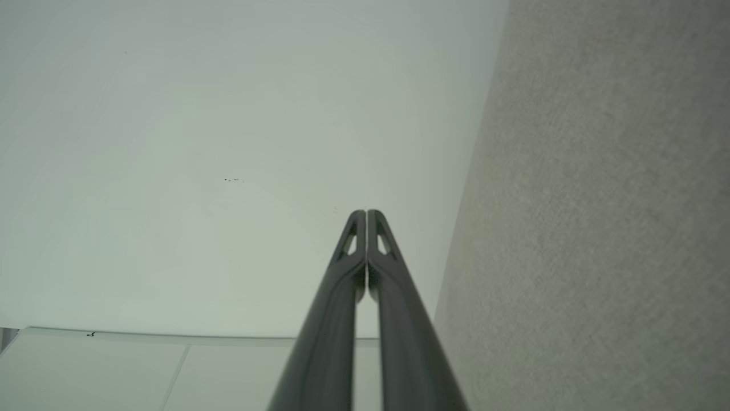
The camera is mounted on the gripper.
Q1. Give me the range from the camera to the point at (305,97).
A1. About 0.556 m

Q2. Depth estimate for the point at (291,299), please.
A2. About 0.921 m

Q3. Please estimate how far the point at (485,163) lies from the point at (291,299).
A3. About 0.793 m

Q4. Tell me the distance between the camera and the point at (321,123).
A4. About 0.585 m

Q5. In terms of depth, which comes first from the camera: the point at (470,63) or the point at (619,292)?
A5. The point at (619,292)

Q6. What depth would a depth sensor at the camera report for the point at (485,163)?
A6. About 0.338 m

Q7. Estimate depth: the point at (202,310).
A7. About 0.971 m

